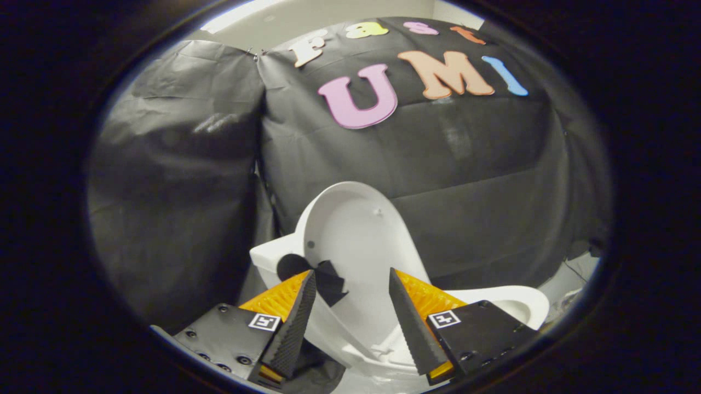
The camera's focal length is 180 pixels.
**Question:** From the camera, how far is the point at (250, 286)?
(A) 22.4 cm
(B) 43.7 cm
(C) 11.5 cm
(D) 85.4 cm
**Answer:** B

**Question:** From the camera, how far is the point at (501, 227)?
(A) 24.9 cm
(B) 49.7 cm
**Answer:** B

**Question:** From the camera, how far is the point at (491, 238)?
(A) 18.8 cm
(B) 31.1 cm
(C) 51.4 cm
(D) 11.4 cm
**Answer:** C

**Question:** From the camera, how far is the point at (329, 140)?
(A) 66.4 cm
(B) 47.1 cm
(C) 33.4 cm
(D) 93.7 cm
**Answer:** A

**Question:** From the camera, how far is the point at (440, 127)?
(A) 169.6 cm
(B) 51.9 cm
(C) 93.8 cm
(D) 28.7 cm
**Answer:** B

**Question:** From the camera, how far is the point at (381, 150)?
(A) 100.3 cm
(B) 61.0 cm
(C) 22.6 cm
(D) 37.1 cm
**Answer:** B

